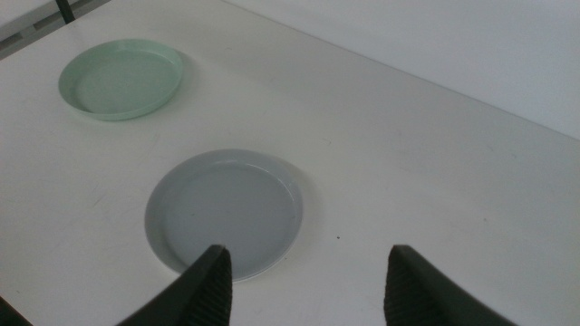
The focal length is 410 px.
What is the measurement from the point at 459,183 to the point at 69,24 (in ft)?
2.396

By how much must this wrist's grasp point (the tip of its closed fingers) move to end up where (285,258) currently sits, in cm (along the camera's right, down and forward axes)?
(-1.2, 7.9, 35.5)

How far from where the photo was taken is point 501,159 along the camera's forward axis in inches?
22.10

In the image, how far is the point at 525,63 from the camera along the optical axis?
57.2 cm

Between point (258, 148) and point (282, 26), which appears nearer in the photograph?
point (258, 148)

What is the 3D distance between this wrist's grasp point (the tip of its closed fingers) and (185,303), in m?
0.047

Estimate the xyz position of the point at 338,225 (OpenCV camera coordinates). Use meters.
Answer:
(0.059, 0.076, 0.499)

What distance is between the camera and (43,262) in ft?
1.548

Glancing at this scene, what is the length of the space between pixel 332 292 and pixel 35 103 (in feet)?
1.754

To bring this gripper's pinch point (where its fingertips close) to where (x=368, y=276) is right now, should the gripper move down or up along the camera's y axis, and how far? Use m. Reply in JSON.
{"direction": "down", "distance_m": 0.096}

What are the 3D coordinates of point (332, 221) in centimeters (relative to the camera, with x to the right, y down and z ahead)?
(5.1, 7.2, 50.3)

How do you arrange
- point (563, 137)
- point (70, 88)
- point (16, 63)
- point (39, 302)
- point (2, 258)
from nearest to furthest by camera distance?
point (39, 302) → point (2, 258) → point (563, 137) → point (70, 88) → point (16, 63)

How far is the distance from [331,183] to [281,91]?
0.189m

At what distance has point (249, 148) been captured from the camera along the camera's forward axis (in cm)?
57.6

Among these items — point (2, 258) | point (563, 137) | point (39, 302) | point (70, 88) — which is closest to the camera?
point (39, 302)

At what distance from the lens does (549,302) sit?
0.440m

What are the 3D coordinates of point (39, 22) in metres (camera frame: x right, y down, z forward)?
(-0.473, -0.265, 0.775)

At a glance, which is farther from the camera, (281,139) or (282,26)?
(282,26)

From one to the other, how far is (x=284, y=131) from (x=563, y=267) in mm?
380

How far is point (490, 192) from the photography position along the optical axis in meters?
0.529

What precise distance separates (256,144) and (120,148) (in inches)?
7.53

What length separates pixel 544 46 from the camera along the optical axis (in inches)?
21.39

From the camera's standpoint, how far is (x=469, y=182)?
1.764 feet

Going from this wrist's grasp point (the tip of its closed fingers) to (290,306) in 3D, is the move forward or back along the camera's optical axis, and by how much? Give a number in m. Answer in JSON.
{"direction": "forward", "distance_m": 0.320}

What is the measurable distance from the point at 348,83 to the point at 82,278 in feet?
1.493

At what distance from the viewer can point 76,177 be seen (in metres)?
0.547

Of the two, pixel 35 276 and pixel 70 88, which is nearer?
pixel 35 276
